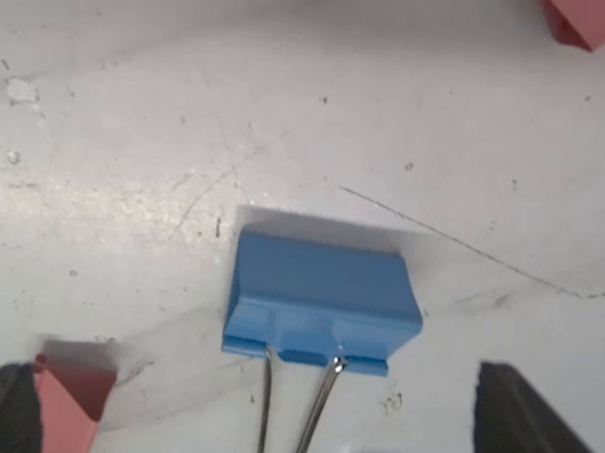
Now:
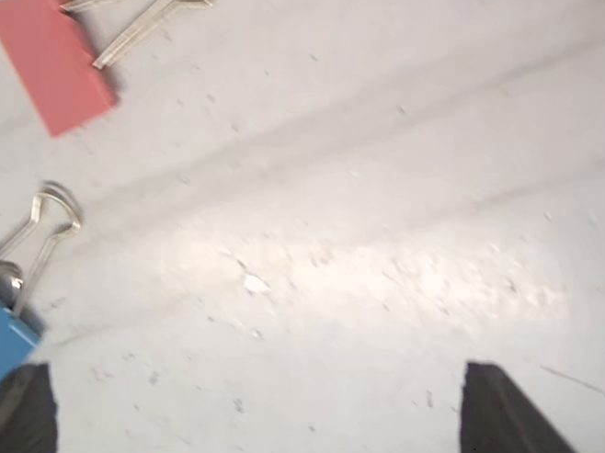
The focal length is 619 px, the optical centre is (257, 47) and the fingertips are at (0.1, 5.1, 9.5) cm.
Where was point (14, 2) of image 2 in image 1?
out of view
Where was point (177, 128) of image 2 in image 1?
out of view
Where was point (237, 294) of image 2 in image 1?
out of view
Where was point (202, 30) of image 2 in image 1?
out of view
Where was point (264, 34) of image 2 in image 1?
out of view
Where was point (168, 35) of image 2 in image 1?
out of view
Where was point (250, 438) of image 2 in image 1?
out of view
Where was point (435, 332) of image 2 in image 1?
[236, 149]
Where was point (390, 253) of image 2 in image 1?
[196, 54]
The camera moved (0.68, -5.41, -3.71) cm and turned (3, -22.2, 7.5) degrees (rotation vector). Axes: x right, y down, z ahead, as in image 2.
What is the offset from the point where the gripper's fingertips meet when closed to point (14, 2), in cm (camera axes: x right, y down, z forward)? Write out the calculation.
In image 1: out of view, so can't triangulate
Depth ≈ 21.9 cm
Right of the camera = (x - centre x) × depth / focal length = (14 - 257) × 21.9 / 619 = -8.6 cm
Down from the camera = (y - centre y) × depth / focal length = (2 - 47) × 21.9 / 619 = -1.6 cm
From the fingertips = (right, down, depth) - fingertips = (-8.6, -1.6, 21.9) - (0.1, 5.1, 9.5) = (-8.7, -6.7, 12.4) cm
Would the fingertips close on that exact spot? no
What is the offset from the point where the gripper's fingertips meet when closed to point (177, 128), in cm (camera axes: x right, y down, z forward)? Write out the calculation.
In image 1: out of view, so can't triangulate
Depth ≈ 22.1 cm
Right of the camera ≈ -2.8 cm
Down from the camera ≈ 2.7 cm
From the fingertips = (right, down, depth) - fingertips = (-2.8, 2.7, 22.1) - (0.1, 5.1, 9.5) = (-2.9, -2.4, 12.6) cm
Would the fingertips close on that exact spot? no
